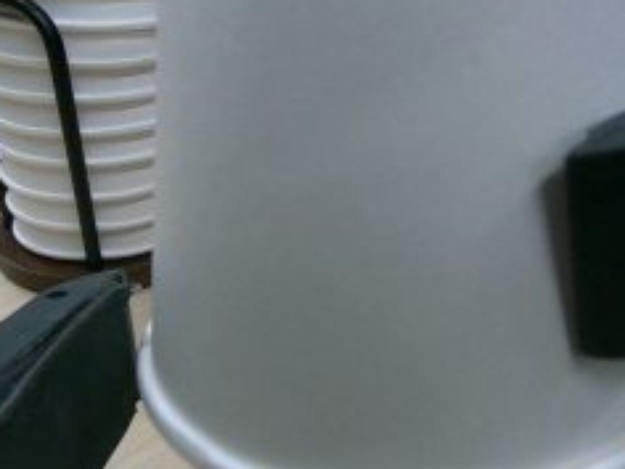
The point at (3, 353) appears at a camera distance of 7.1 centimeters.
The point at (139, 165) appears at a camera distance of 26.3 centimeters.
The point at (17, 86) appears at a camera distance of 24.0 centimeters.
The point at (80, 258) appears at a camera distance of 27.3 centimeters.
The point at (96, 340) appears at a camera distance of 8.0 centimeters.
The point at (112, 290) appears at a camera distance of 8.5 centimeters.
